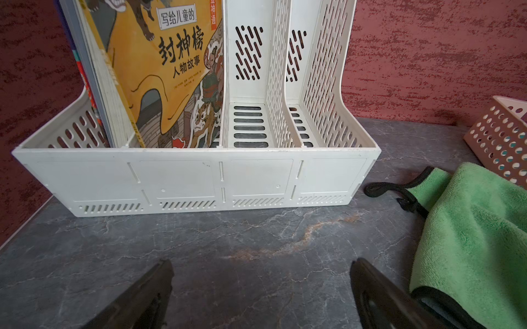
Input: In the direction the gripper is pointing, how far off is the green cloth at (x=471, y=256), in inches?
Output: about 3.0 in
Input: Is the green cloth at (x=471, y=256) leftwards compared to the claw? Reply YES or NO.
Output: NO
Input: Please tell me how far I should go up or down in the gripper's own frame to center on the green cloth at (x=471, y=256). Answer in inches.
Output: down: 3.5 in
